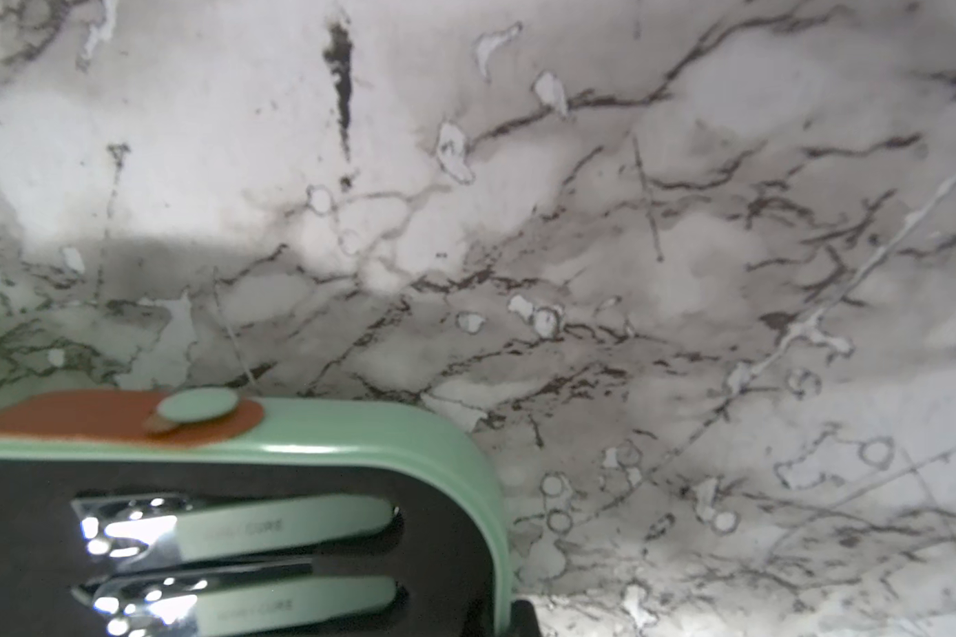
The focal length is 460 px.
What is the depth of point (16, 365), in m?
0.111
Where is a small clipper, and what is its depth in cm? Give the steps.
Position in the image: (160, 531)
Opposite edges: (82, 536), (392, 518)
Span in the image = sqrt((392 - 82)^2 + (536 - 518)^2) = 311 px
Real span ≈ 5.2 cm
Depth = focal length * real span / span in the image = 460 * 5.2 / 311 = 7.7 cm
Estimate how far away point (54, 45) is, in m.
0.089
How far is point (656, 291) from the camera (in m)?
0.083
